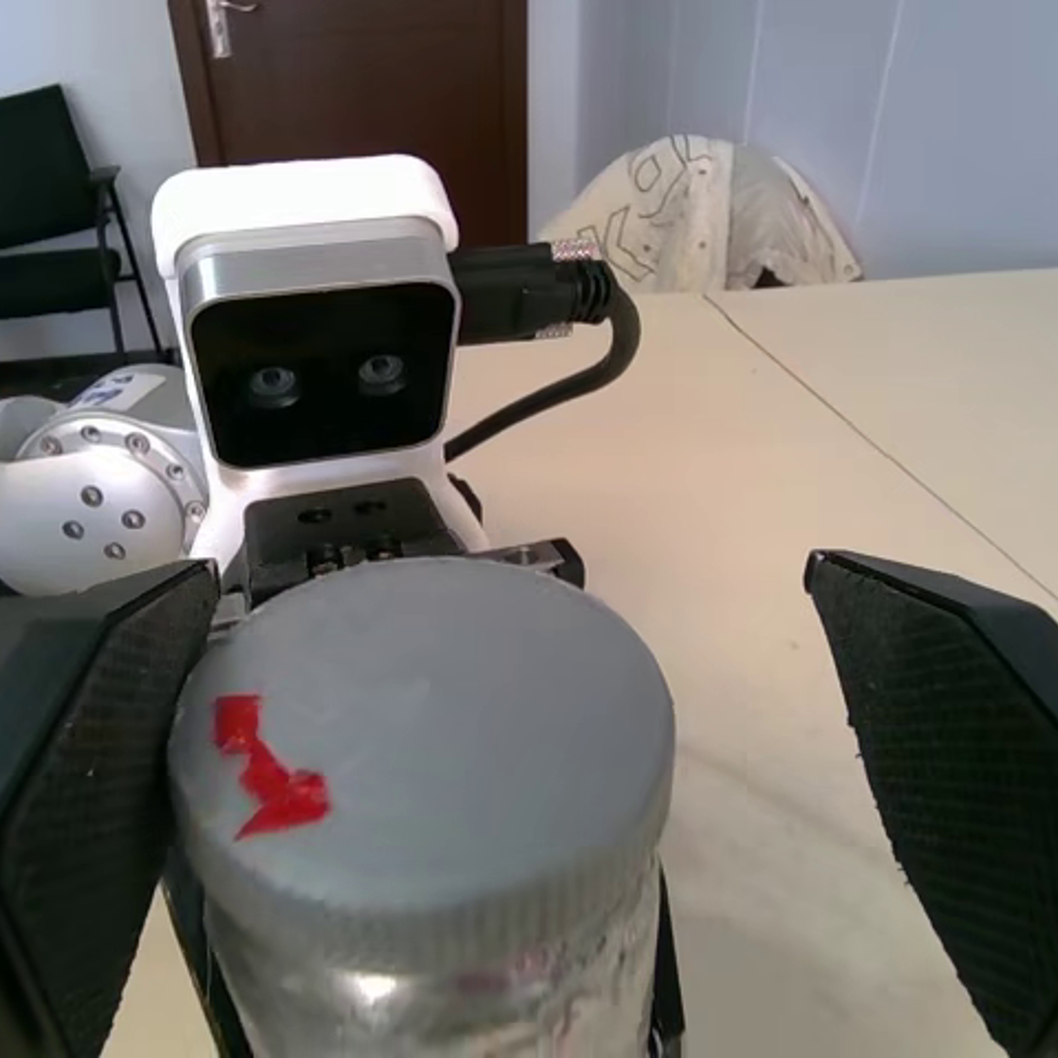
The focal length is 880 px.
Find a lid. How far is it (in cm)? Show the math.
Location: (424, 750)
Edge pixels: (170, 763), (671, 763)
Apparent size = 671 - 170 = 501 px
Actual size: about 4.5 cm
Distance = focal length * actual size / apparent size = 880 * 4.5 / 501 = 7.9 cm
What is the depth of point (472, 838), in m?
0.069
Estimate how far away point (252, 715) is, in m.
0.082
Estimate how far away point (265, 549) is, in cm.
15.4
